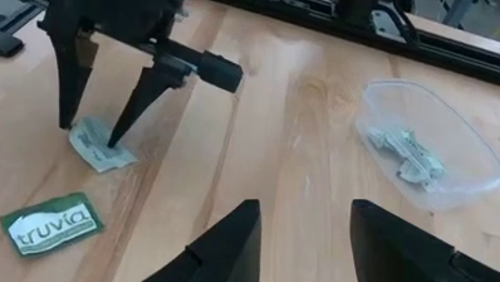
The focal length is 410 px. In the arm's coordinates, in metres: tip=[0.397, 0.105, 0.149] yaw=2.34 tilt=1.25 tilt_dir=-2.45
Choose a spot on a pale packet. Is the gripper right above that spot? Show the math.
Pale packet: pixel (101, 150)
Going straight down, the gripper lands: below the image
Gap right in the image ≈ -0.107 m
Gap up in the image ≈ 0.164 m
Image right, in the arm's axes = (cos(yaw), sin(yaw)) = (cos(2.34), sin(2.34)) = (-0.696, 0.718)
Image up, in the arm's axes = (-sin(yaw), cos(yaw)) = (-0.718, -0.696)
Move = gap right · image right + gap up · image up = -0.107 · (-0.696, 0.718) + 0.164 · (-0.718, -0.696) = (-0.043, -0.191) m
Goal = tip + move = (0.397, 0.105) + (-0.043, -0.191) = (0.354, -0.086) m
Length of the move = √((-0.043)² + (-0.191)²) = 0.196 m
Lined up (within 0.02 m)? 0.196 ≥ 0.02, so no
